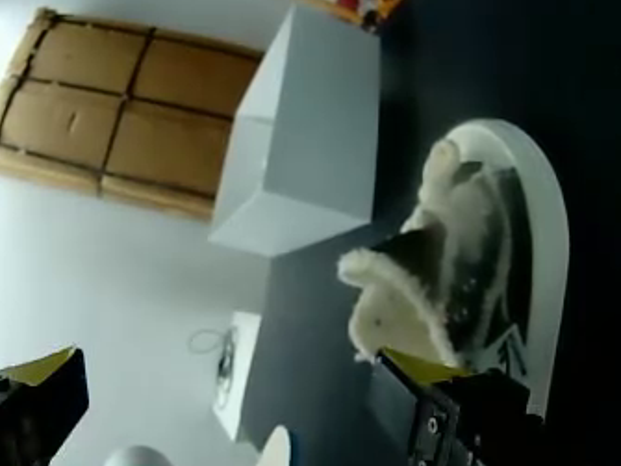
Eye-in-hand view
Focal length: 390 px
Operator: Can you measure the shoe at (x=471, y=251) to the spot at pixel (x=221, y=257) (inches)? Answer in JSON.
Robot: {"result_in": 56.8}
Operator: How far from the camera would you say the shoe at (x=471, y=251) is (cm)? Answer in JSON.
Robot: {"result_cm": 20.1}
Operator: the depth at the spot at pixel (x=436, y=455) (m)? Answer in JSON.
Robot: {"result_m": 0.077}
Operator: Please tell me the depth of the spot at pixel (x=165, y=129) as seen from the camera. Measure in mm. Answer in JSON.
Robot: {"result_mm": 1437}
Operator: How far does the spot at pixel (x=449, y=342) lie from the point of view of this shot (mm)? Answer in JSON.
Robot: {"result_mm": 171}
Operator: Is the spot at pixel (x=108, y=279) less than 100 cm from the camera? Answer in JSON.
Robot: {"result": false}
